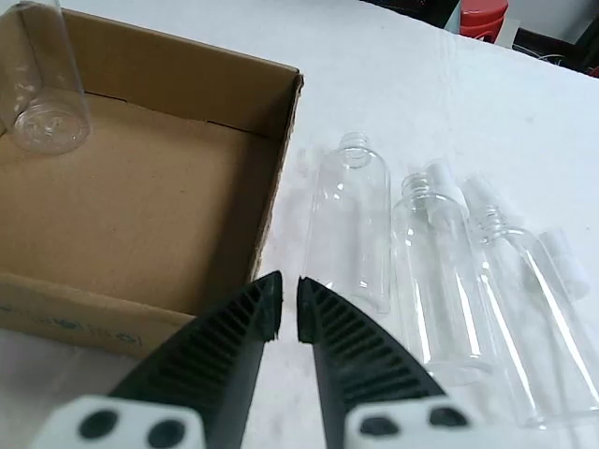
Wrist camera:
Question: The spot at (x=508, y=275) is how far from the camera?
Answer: around 24.1 centimetres

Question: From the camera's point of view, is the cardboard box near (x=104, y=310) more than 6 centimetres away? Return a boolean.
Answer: true

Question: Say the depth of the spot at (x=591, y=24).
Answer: around 99.9 centimetres

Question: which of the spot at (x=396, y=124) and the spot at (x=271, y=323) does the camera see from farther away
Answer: the spot at (x=396, y=124)

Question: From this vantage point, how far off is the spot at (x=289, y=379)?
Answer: around 18.9 centimetres

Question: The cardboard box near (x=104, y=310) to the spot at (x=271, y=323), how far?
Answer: around 5.7 centimetres

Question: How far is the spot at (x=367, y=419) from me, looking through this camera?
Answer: around 7.5 centimetres

